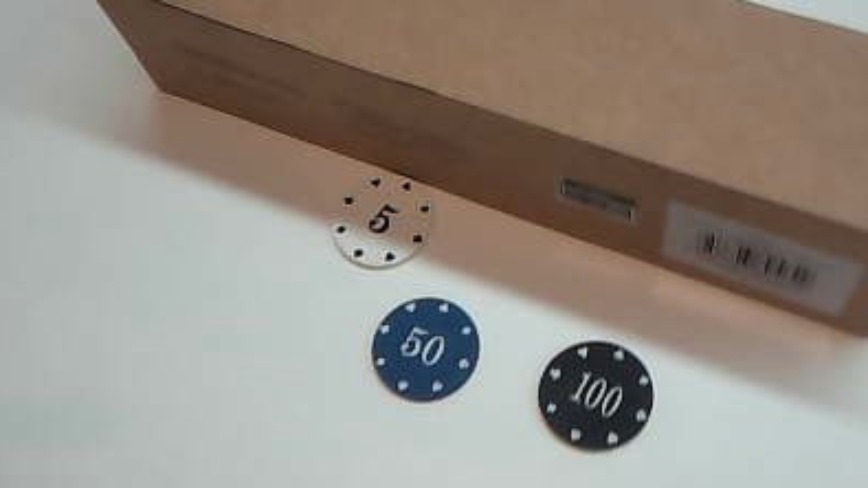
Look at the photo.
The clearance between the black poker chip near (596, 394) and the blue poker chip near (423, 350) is 2.4 centimeters.
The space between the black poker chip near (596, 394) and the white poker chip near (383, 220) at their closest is 6.6 centimeters.
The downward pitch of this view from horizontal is 64°.
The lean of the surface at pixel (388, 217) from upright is 89°.
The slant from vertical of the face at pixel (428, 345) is 90°.
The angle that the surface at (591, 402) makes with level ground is 0°.
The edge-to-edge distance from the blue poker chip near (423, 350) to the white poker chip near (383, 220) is 1.6 centimeters.
